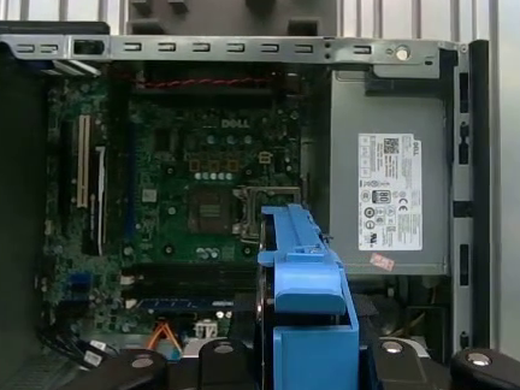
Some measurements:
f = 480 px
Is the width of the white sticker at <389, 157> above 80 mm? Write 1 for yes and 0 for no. 0
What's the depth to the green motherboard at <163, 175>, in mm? around 456 mm
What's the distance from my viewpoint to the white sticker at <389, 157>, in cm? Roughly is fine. around 32 cm
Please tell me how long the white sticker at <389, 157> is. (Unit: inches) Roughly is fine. around 3 in
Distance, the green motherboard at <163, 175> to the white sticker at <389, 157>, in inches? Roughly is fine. around 9 in
